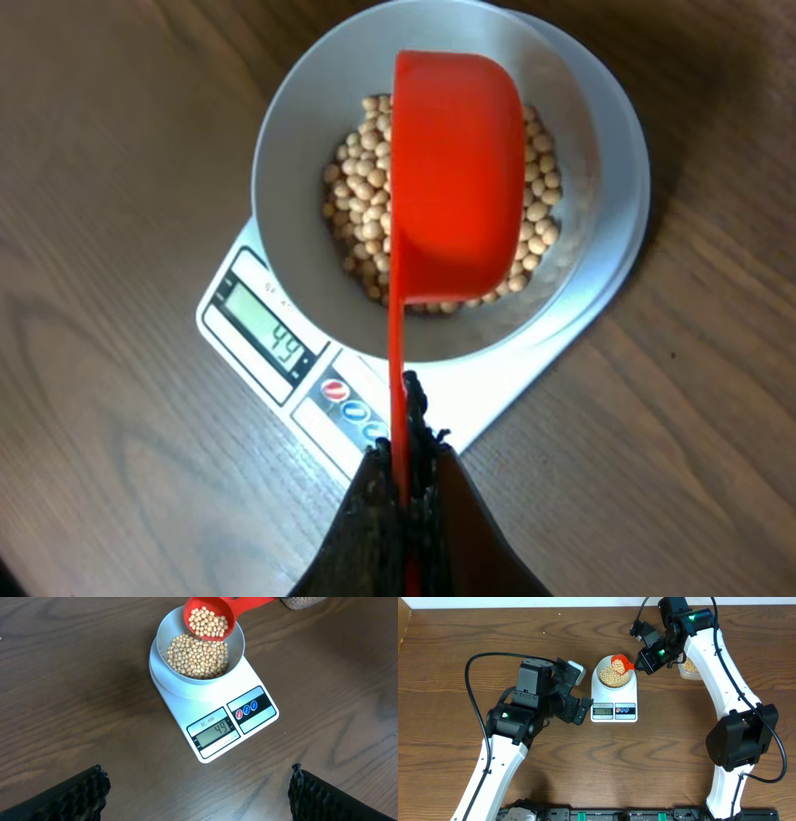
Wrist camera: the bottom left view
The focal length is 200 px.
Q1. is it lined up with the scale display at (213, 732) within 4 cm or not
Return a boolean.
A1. false

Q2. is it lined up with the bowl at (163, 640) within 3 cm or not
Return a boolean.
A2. false

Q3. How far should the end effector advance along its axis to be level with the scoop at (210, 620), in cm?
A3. 20.1 cm

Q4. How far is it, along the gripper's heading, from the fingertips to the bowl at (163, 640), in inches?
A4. 8.9 in

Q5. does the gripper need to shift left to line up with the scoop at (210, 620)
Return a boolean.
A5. false

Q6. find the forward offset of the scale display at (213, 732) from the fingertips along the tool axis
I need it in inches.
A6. 7.5 in

